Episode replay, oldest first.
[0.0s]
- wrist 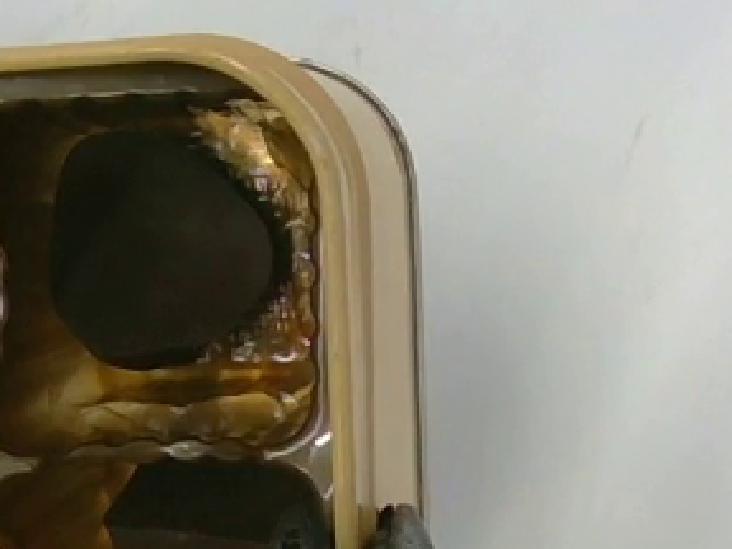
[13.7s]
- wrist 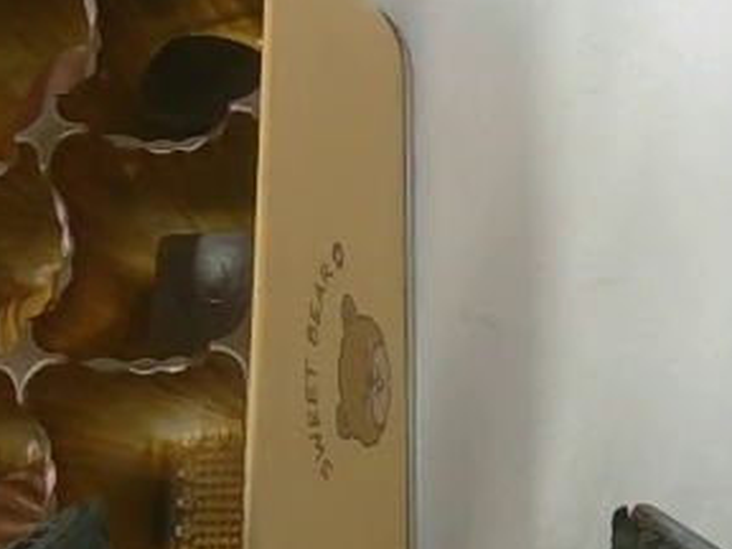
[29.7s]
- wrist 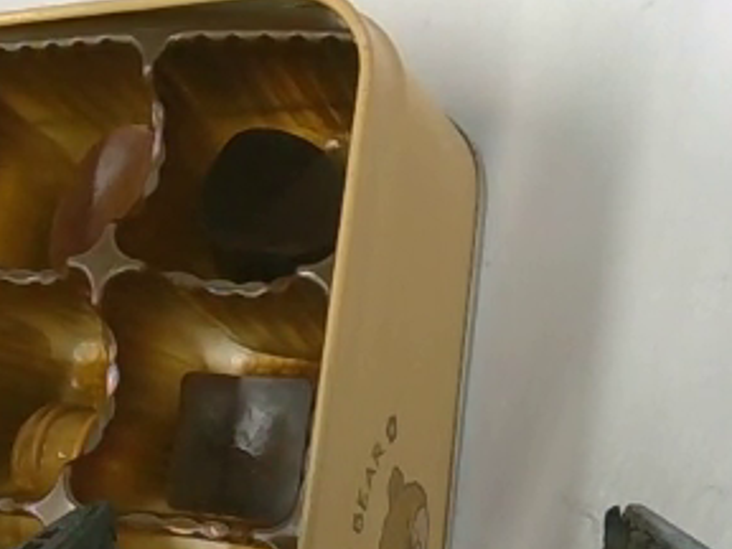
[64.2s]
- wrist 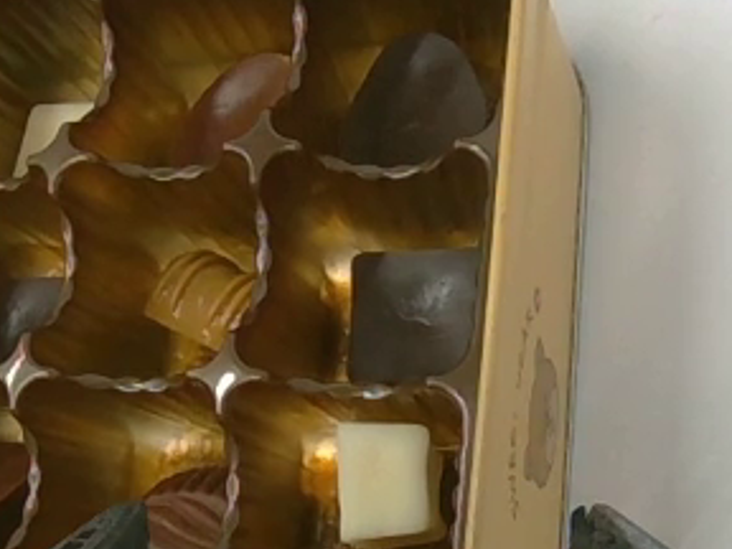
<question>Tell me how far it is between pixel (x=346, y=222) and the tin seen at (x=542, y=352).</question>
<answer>1.8 in.</answer>
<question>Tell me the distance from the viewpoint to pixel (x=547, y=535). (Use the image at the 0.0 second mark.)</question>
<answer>11.7 in.</answer>
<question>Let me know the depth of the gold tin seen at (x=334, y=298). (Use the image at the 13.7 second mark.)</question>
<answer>8.0 in.</answer>
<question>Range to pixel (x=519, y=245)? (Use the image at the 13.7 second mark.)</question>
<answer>8.9 in.</answer>
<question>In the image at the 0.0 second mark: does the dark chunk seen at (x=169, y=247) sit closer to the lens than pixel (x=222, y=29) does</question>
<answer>Yes.</answer>
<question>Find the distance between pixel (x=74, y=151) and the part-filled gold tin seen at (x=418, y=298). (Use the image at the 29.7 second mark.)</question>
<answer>3.5 in.</answer>
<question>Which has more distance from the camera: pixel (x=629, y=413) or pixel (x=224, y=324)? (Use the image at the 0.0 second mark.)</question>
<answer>Pixel (x=629, y=413).</answer>
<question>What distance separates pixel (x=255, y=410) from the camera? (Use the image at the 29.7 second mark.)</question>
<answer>8.2 in.</answer>
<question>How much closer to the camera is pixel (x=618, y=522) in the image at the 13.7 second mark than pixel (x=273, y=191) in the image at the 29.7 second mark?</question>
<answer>2.8 in.</answer>
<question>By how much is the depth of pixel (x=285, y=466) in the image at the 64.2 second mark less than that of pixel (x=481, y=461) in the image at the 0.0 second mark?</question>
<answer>4.0 in.</answer>
